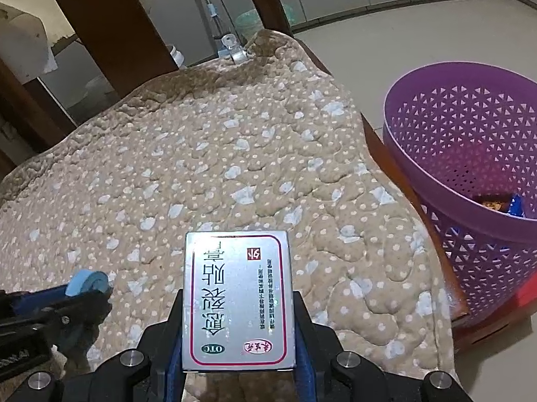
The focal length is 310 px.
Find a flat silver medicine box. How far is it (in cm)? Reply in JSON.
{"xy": [237, 304], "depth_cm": 9.4}
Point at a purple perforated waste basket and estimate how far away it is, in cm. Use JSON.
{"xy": [493, 151], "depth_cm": 27.8}
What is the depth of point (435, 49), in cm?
94.4
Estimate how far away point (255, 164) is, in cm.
23.5
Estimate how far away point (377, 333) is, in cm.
12.6
